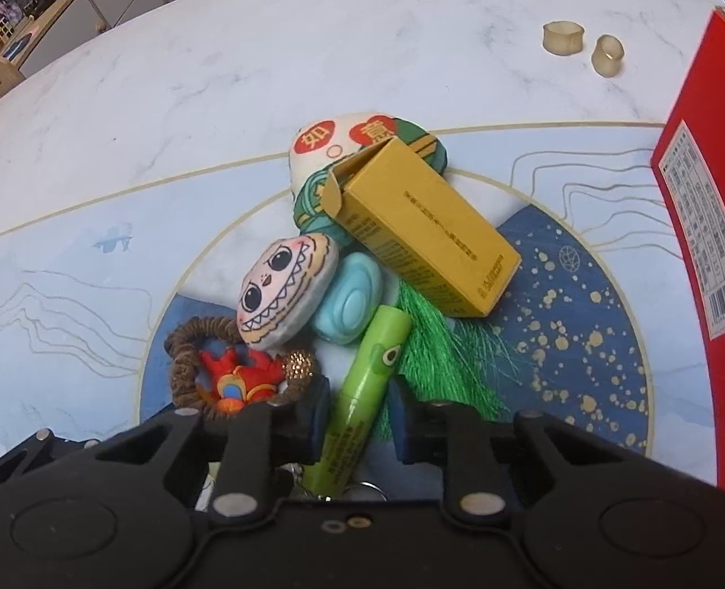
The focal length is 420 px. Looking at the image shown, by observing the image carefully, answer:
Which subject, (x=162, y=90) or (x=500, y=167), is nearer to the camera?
(x=500, y=167)

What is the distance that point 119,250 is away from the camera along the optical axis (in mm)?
240

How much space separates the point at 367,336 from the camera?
16.8 cm

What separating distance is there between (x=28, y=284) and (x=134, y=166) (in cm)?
12.8

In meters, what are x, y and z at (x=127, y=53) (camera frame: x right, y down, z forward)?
(-0.260, -0.265, 0.353)

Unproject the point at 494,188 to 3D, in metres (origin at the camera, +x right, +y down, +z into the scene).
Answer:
(0.068, -0.055, 0.205)

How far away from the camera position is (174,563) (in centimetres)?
4.0

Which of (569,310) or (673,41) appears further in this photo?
(673,41)

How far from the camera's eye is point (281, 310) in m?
0.16

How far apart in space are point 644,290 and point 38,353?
36.7 centimetres

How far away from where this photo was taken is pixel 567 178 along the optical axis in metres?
0.20

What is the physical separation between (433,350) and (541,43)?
23.8 cm

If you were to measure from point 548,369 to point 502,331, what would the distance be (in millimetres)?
27

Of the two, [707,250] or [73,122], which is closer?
[707,250]

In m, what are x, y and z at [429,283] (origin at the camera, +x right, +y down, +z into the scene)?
(0.026, -0.004, 0.162)

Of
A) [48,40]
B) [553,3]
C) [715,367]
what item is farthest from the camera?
[48,40]

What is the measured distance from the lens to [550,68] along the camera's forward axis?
23.2cm

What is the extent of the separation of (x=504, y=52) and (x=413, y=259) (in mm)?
196

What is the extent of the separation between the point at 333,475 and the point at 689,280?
0.631 ft

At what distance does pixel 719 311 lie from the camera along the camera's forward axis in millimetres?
140

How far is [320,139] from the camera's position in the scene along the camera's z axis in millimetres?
185

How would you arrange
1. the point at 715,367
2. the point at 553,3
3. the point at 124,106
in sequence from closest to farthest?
the point at 715,367
the point at 553,3
the point at 124,106

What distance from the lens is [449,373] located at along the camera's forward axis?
166 mm
